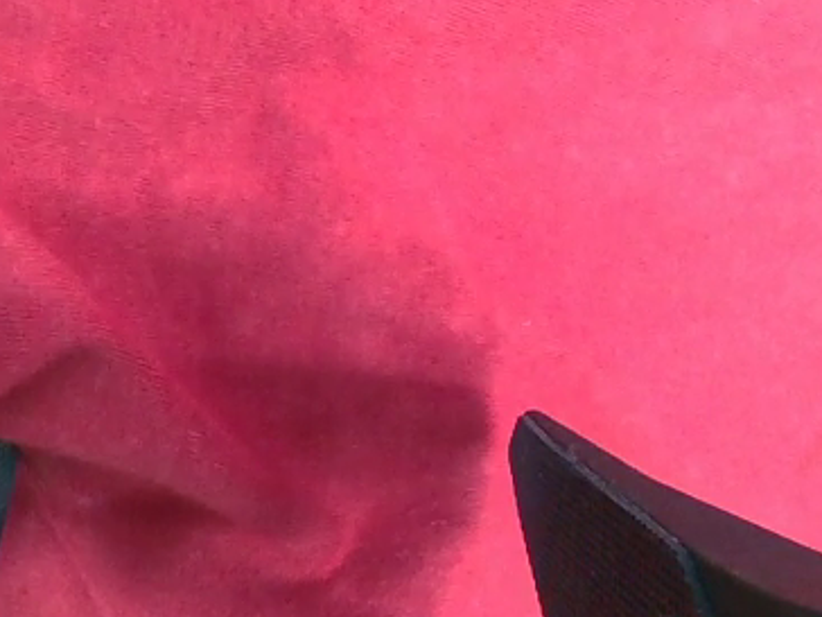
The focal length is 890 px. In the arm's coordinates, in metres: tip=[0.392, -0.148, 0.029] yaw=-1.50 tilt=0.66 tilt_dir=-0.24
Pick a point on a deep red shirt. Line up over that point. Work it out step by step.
Deep red shirt: at (513, 64)
Going straight down, the gripper lands at: (249, 424)
Gap right in the image ≈ 0.045 m
Gap up in the image ≈ 0.061 m
Image right, in the arm's axes = (cos(yaw), sin(yaw)) = (cos(-1.50), sin(-1.50)) = (0.071, -0.997)
Image up, in the arm's axes = (-sin(yaw), cos(yaw)) = (0.997, 0.071)
Move = gap right × image right + gap up × image up = 0.045 × (0.071, -0.997) + 0.061 × (0.997, 0.071) = (0.064, -0.041) m
Target = tip + move = (0.392, -0.148) + (0.064, -0.041) = (0.456, -0.189) m
Length of the move = √(0.064² + (-0.041)²) = 0.076 m
Already lined up (within 0.02 m)? 0.076 ≥ 0.02, so no
